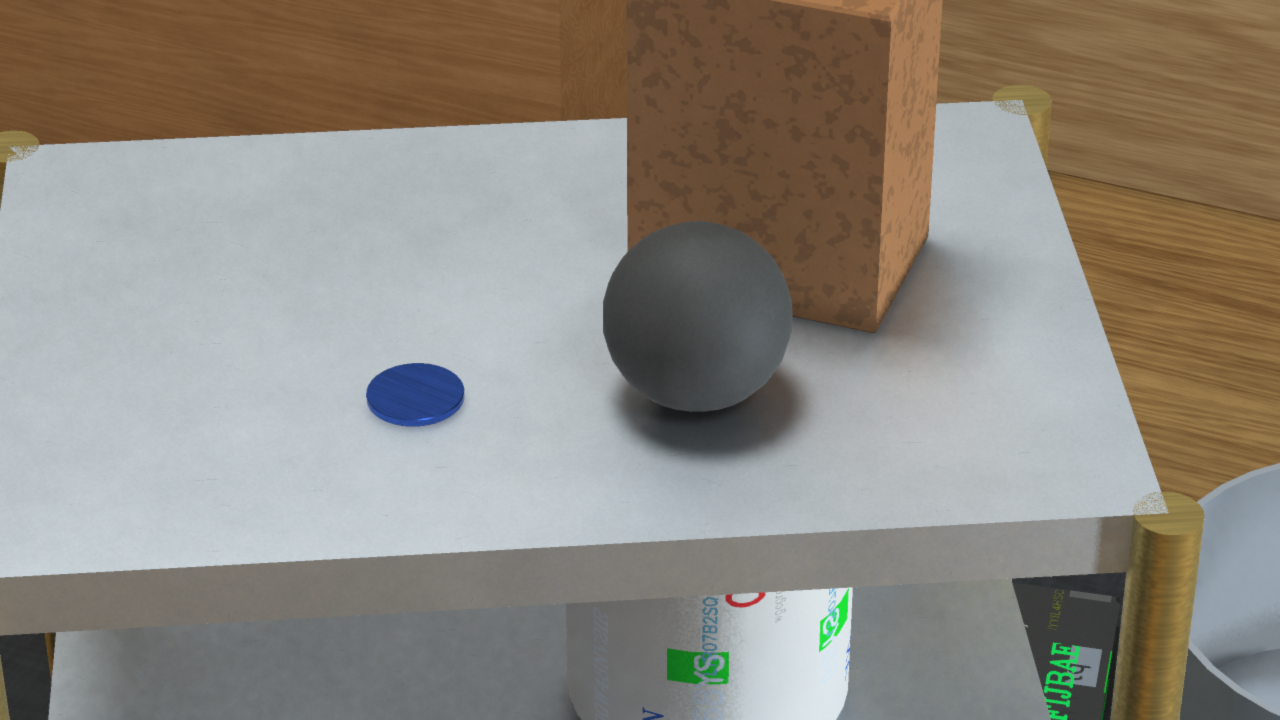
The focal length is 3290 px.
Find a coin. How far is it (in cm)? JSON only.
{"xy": [415, 394], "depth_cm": 74.8}
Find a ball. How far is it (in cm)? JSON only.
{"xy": [697, 316], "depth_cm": 71.7}
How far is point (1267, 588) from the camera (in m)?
1.297
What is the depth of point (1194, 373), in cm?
260.8
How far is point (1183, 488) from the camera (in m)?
2.486
